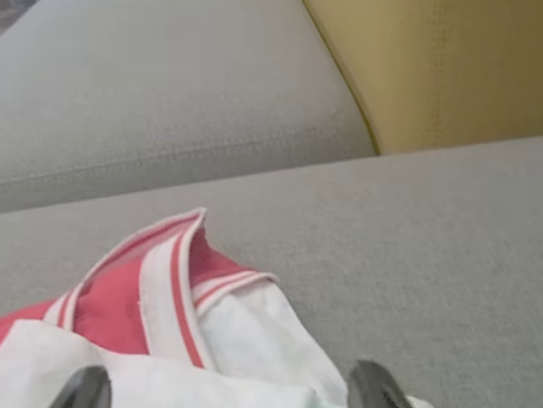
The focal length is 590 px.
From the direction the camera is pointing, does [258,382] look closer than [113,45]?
Yes

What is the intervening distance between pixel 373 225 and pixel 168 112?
1.106 ft

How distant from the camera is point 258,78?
65.4 centimetres

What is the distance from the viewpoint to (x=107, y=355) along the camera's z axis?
222 millimetres

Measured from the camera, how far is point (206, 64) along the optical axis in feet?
2.26

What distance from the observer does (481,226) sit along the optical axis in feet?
1.03

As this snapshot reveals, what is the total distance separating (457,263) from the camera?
0.939ft

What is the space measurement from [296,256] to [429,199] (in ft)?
0.30

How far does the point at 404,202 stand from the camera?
0.35 m

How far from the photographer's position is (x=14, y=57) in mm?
855

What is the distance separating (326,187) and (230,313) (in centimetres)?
16.1

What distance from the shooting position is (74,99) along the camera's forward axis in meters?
0.65

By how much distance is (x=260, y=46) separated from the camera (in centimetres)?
75.0

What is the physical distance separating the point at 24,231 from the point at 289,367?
0.24m

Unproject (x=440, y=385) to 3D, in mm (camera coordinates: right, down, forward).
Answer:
(64, 68, 218)

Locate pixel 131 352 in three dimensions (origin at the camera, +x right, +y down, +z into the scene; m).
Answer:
(-0.056, 0.058, 0.227)

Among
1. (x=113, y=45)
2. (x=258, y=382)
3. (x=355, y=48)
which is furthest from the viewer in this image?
(x=113, y=45)

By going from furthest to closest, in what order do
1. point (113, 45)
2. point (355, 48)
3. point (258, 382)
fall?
point (113, 45)
point (355, 48)
point (258, 382)

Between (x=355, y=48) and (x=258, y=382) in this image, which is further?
(x=355, y=48)

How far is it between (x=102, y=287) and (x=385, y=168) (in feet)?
0.70

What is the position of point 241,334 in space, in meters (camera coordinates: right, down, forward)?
(-0.012, 0.050, 0.227)

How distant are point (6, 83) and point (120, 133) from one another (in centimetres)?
23.6
